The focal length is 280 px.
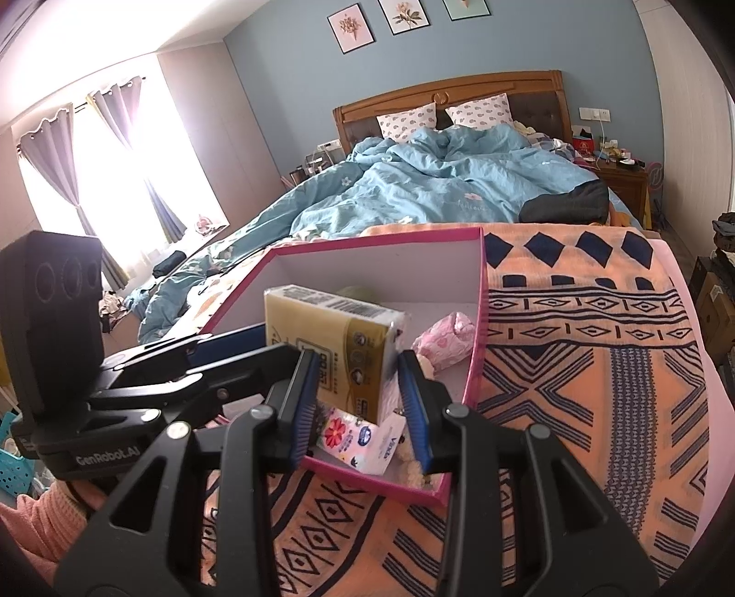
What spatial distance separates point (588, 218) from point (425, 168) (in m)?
0.796

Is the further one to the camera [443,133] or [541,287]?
[443,133]

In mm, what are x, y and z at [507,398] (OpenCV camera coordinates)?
(141, 103, 221)

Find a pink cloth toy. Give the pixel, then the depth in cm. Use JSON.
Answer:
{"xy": [445, 335], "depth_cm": 23.4}

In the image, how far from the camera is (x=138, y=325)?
1.664 m

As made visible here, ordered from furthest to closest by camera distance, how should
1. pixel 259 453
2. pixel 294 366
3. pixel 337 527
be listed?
pixel 337 527 → pixel 294 366 → pixel 259 453

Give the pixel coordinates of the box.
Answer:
[478,294]

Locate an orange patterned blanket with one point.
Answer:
[596, 367]

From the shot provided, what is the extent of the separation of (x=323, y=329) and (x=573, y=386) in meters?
0.245

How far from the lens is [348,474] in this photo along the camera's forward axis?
12.8 centimetres

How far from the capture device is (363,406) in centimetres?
11.9

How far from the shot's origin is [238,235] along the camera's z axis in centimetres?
119.4

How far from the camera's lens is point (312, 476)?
0.227 metres

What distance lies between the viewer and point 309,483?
0.222 m

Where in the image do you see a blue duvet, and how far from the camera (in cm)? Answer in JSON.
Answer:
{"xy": [437, 192], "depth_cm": 86.8}

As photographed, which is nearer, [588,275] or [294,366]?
[294,366]

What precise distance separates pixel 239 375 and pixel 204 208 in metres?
2.781

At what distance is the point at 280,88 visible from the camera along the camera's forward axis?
2.112 meters

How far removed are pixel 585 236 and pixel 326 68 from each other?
2.380 meters

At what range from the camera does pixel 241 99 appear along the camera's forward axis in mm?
2249

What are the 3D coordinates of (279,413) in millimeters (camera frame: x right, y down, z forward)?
(-24, 39, 79)
